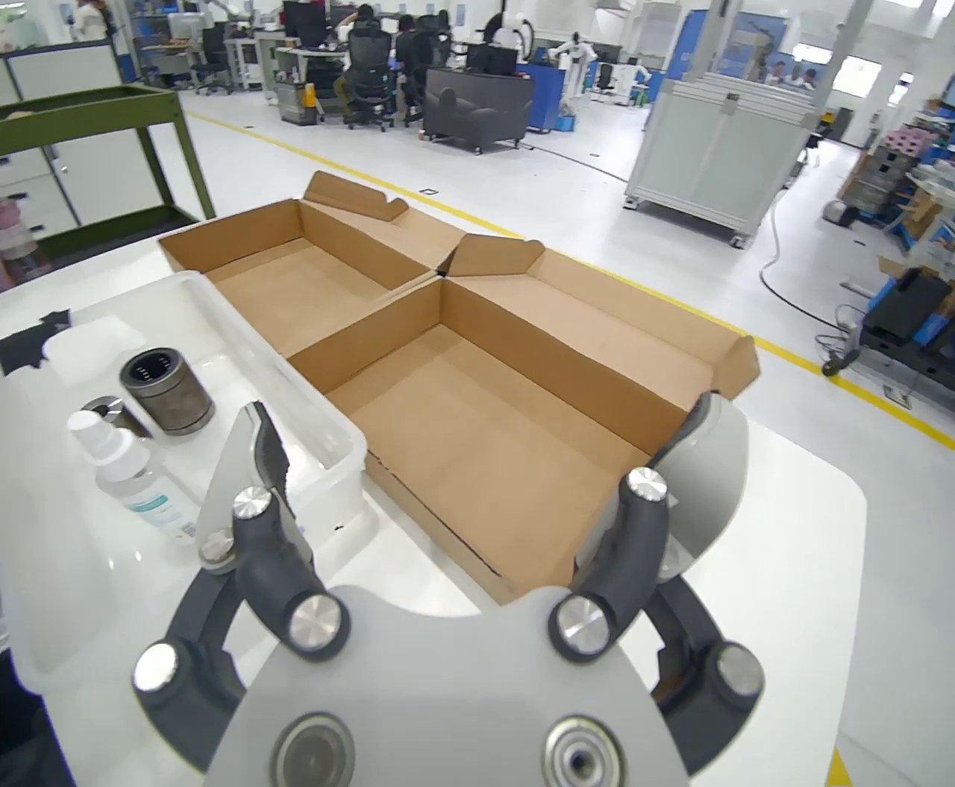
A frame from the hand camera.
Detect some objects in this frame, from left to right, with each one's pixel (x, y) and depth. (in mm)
- white cabinet: [104, 177], 1474 mm
- metal cylindrical bearing: [112, 409], 295 mm
- clear spray bottle: [126, 470], 207 mm
- metal cylindrical bearing: [161, 380], 296 mm
- black office chair: [213, 74], 4653 mm
- open brown cardboard box: [298, 271], 541 mm
- computer monitor: [307, 22], 3694 mm
- black office chair: [369, 77], 3764 mm
- black office chair: [423, 51], 3659 mm
- computer monitor: [489, 59], 3278 mm
- open brown cardboard box: [502, 401], 395 mm
- black office chair: [602, 86], 6299 mm

